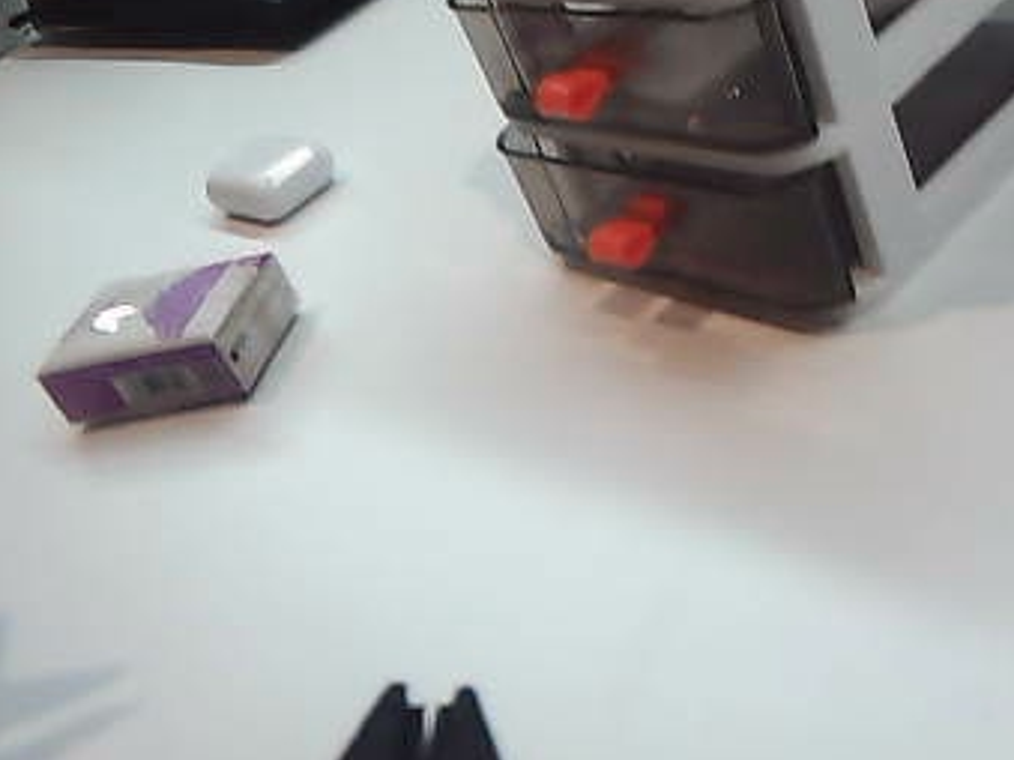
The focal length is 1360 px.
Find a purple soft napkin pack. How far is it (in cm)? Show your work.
Position in the image: (171, 342)
Edges: (36, 372), (296, 316)
Span in the image = sqrt((296 - 36)^2 + (372 - 316)^2) = 266 px
Physical span ≈ 9.1 cm
Depth = focal length * physical span / span in the image = 1360 * 9.1 / 266 = 46.5 cm
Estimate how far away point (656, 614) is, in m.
0.321
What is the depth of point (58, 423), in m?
0.505
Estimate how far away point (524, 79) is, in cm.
42.2
